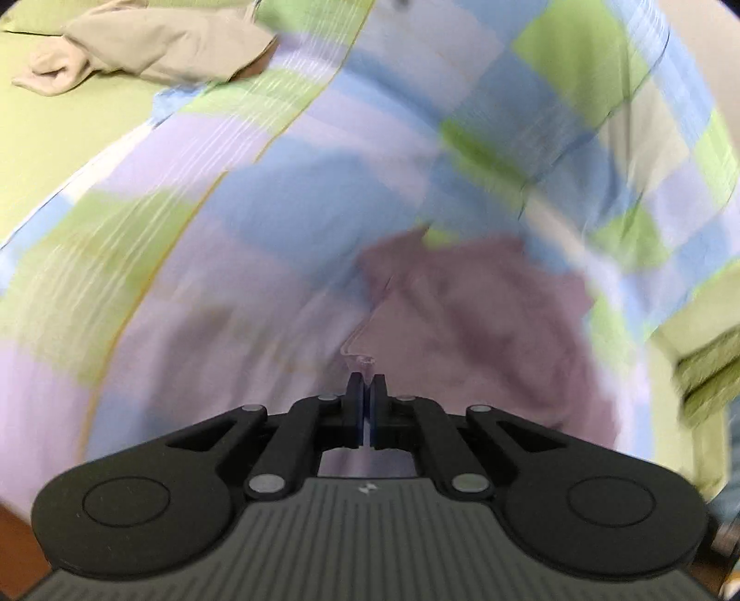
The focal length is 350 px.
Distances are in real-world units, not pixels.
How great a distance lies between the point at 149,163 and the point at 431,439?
300 millimetres

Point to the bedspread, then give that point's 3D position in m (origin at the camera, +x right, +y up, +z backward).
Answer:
(231,208), at (-0.101, 0.068, -0.233)

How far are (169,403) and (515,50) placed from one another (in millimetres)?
418

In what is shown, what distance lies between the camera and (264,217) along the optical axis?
0.807 ft

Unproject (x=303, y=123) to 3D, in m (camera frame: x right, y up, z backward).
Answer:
(-0.068, 0.183, -0.319)

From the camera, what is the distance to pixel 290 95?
0.338 m

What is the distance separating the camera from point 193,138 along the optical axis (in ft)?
0.865

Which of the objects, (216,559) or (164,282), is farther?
(164,282)

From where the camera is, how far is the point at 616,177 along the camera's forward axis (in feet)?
1.185

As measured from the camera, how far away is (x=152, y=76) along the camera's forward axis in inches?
10.62

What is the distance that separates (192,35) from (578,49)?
1.402 feet

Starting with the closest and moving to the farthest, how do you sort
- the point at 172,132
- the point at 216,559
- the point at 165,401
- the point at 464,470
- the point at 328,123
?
the point at 216,559 < the point at 464,470 < the point at 165,401 < the point at 172,132 < the point at 328,123

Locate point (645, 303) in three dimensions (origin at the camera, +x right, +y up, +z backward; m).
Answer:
(0.595, -0.005, -0.567)

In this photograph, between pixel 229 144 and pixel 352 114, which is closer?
pixel 229 144

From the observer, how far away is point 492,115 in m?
0.343

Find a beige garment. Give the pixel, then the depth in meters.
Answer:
[153, 51], 0.265 meters

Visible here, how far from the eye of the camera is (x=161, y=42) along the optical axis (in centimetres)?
26.6

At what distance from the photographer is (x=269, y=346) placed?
21.2 centimetres

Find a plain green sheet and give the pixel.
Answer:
(56, 139)

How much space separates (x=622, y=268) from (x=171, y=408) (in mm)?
697
